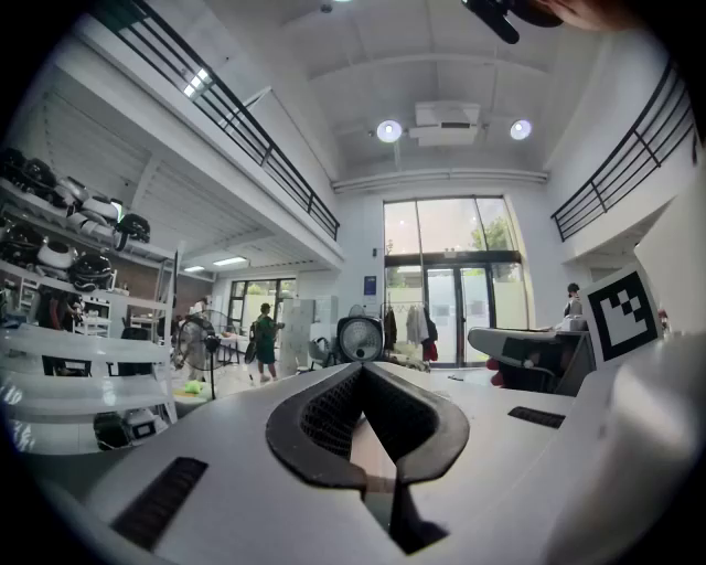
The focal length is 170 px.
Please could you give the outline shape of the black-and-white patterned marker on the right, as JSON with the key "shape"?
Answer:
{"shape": "square"}
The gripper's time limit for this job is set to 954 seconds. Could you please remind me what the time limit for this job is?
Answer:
954 seconds
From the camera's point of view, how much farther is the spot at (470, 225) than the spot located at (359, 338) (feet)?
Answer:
9.4 ft
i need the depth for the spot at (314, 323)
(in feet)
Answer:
11.7 ft
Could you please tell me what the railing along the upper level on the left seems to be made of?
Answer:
It seems to be made of dark-painted metal.
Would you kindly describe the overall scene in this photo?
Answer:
This is a wide fisheye view of a bright, white, high-ceilinged indoor space with railed upper levels on both sides and tall glass doors and windows at the far end. Shelves loaded with black and white equipment stand on the left, and a person in green is standing in the background. Dark gripper jaws are in the foreground, in front of a fan and some hanging clothes.
